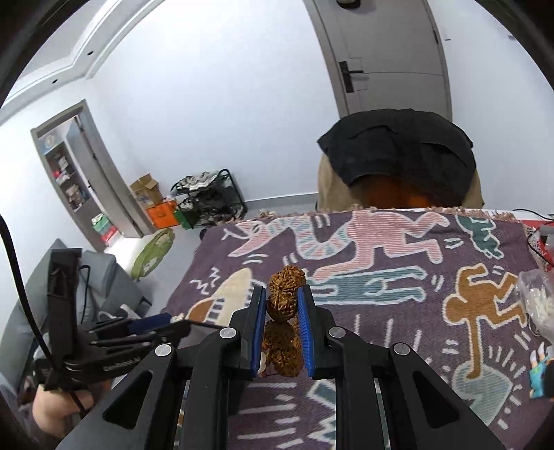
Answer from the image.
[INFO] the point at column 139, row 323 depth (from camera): 19.4 cm
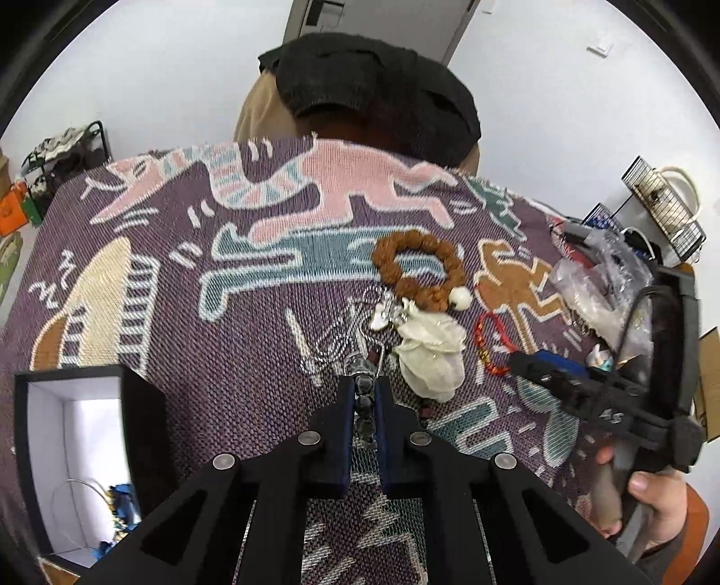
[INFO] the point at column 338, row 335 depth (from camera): 20.0 cm
